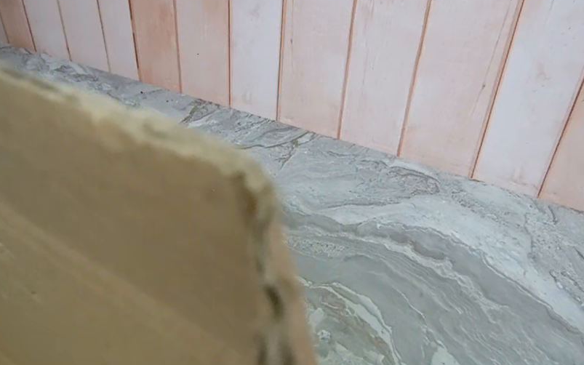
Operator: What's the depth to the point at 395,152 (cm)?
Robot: That's 52.6 cm.
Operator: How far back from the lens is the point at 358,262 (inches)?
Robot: 15.9 in.
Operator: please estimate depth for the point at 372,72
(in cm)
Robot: That's 49.6 cm.
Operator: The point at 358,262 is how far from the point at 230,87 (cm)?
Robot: Close to 27.5 cm.
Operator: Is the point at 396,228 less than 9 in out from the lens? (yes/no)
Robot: No.
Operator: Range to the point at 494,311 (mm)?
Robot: 371 mm or so.
